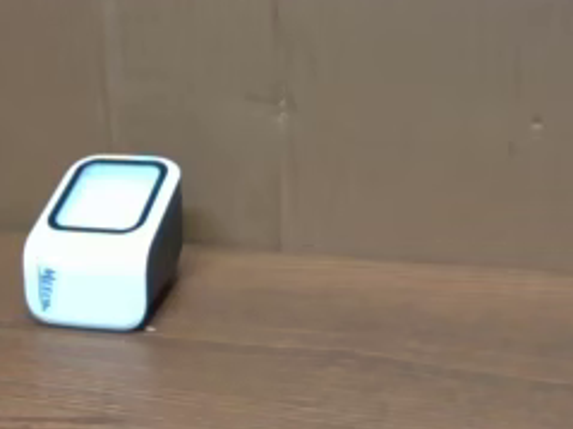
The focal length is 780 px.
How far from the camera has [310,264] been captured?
2.066 feet

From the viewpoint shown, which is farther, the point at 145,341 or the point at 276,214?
the point at 276,214

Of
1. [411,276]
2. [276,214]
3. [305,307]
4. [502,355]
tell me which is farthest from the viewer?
[276,214]

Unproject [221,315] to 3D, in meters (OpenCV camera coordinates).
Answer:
(-0.046, 0.072, 0.546)

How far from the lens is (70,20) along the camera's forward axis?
2.098 feet

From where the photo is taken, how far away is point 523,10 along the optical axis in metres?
0.554

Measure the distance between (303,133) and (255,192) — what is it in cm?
6.6

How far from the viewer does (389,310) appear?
551 millimetres

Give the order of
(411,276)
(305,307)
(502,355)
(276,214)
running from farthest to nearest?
1. (276,214)
2. (411,276)
3. (305,307)
4. (502,355)

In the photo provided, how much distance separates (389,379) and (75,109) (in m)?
0.365

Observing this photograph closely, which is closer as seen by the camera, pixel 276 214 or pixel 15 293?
pixel 15 293

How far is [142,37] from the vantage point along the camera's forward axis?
629 millimetres

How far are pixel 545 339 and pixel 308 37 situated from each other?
278 millimetres

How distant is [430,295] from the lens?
57.1cm

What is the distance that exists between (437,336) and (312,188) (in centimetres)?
17.6

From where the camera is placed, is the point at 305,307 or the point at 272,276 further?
the point at 272,276

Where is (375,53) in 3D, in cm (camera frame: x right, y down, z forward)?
(6.5, -11.8, 58.9)

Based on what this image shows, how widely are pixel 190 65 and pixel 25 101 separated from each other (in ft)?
0.518

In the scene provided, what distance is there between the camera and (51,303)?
526 mm

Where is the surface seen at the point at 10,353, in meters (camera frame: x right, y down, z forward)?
(-0.181, 0.091, 0.501)

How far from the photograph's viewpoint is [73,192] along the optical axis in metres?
0.563

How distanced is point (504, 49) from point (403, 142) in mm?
98

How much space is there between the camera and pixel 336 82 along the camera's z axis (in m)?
0.603
